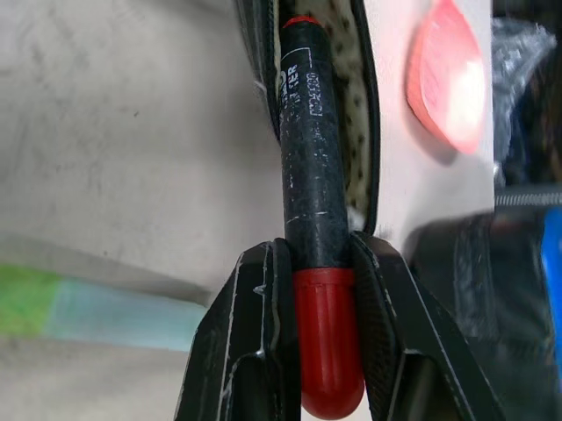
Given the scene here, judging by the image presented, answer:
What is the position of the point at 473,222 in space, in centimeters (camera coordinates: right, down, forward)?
(18.4, 1.0, 32.4)

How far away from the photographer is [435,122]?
0.35 meters

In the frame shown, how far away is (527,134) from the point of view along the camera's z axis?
86.1 centimetres

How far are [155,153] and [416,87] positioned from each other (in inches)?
10.58

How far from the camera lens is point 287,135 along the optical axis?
0.11 metres

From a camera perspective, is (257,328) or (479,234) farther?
(479,234)

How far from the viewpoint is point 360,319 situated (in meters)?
0.08

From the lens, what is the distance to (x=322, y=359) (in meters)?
0.08

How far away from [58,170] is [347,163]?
0.401 ft

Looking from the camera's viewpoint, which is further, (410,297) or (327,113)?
(327,113)

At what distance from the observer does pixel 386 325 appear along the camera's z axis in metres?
0.06

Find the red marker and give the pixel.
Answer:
[318, 264]

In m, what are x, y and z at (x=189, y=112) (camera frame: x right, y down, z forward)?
(-0.047, -0.054, 0.193)

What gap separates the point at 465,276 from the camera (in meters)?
0.30

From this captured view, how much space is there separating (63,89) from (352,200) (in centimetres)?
13.4

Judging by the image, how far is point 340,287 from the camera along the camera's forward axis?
8.4 centimetres

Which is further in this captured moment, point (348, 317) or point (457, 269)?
point (457, 269)

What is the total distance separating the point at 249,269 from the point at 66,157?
0.394ft
